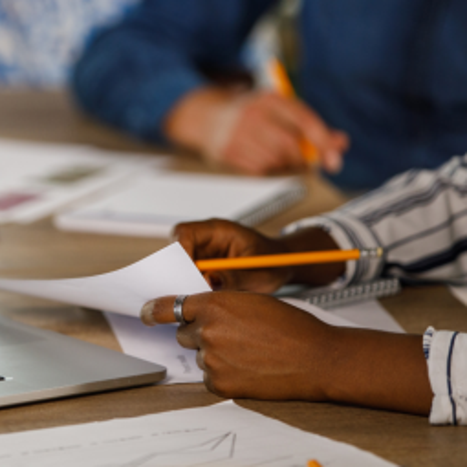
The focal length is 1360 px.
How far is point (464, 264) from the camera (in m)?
1.041
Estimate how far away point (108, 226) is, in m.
1.185
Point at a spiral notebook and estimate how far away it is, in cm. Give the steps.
Position in the image: (182, 204)
Edges: (55, 218), (303, 189)
Size in pixels = √((303 − 55)² + (218 − 189)²) = 250 px
Actual size ≈ 22.8 cm
Depth = focal length × actual size / size in pixels = 1360 × 22.8 / 250 = 124.0 cm
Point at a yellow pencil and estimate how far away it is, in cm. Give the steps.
Position in the image: (288, 259)
Edges: (198, 266), (381, 251)
Size in pixels = √((381 − 198)² + (266 − 251)²) = 184 px
Actual size ≈ 12.7 cm
Depth = focal length × actual size / size in pixels = 1360 × 12.7 / 184 = 93.9 cm
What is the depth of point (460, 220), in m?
1.062
